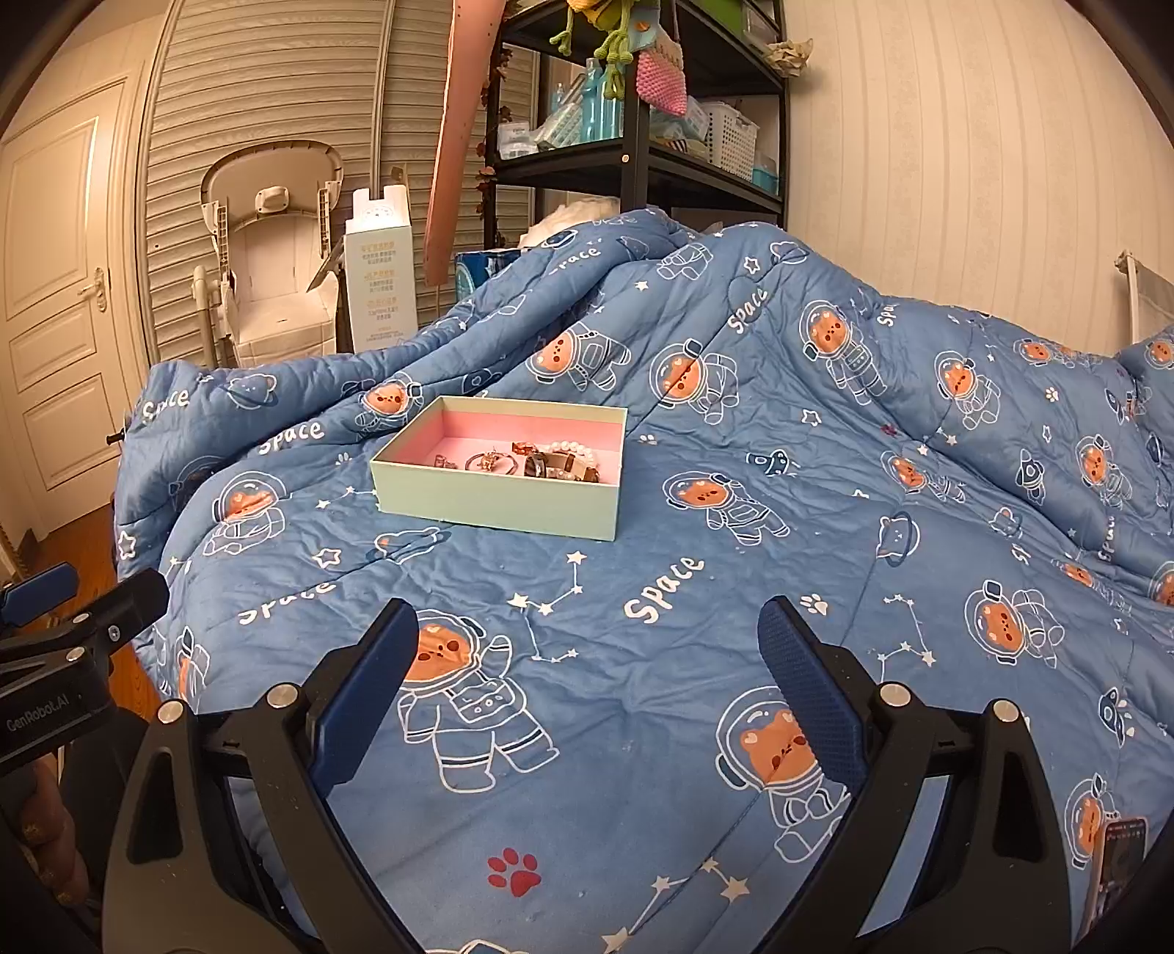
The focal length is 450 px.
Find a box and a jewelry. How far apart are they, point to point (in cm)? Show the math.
Box: pixel (458, 428), depth ≈ 47.7 cm
Jewelry: pixel (495, 455), depth ≈ 44.9 cm
Gap across the image ≈ 5.6 cm
Depth gap = 47.7 − 44.9 = 2.8 cm
Total distance = √(gap across the image² + depth gap²) = √(5.6² + 2.8²) = 6.3 cm
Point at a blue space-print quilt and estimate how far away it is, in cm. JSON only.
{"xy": [588, 770], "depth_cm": 17.4}
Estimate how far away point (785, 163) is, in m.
1.097
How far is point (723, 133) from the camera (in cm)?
89.1
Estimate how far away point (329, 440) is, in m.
0.417
